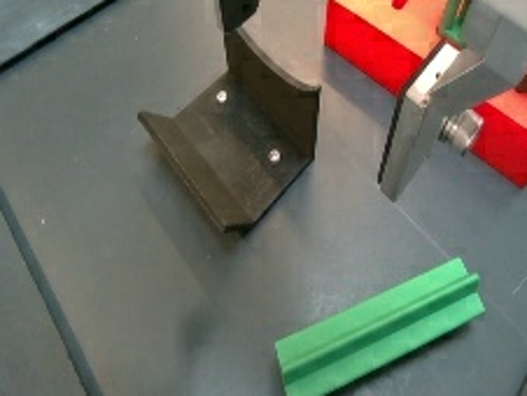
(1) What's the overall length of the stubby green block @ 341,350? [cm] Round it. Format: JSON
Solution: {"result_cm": 15}
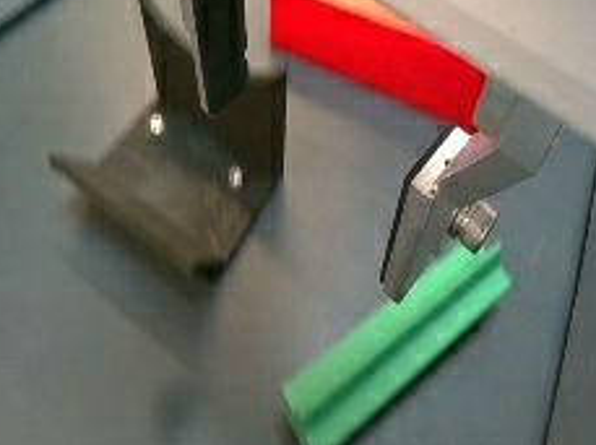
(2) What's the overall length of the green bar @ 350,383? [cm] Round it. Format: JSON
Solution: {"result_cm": 15}
